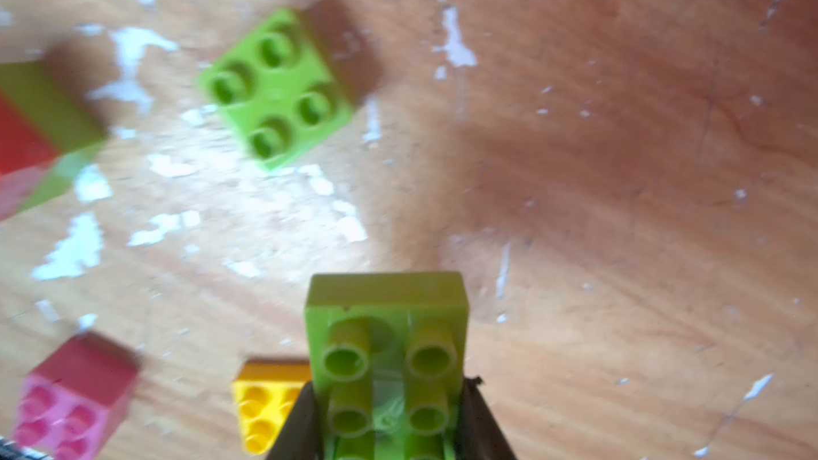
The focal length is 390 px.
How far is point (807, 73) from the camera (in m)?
0.109
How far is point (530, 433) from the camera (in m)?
0.156
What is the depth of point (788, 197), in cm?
12.0
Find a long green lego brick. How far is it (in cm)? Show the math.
Location: (388, 383)
Endpoints: (316, 399), (461, 396)
Size in pixels = √((461 − 316)² + (399 − 396)²) = 145 px
Actual size ≈ 3.2 cm
Distance = focal length × actual size ÷ size in pixels = 390 × 3.2 ÷ 145 = 8.6 cm
